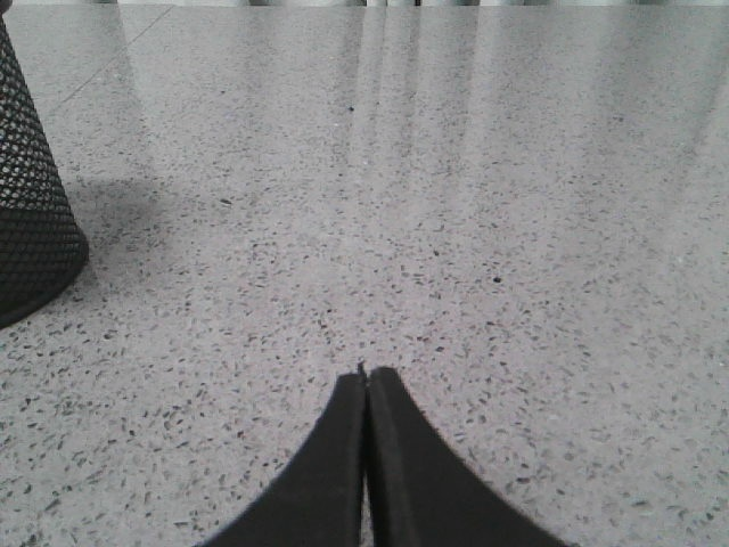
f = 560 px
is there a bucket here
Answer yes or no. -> yes
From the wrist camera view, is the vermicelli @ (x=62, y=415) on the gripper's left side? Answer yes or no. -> not in the image
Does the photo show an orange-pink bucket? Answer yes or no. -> no
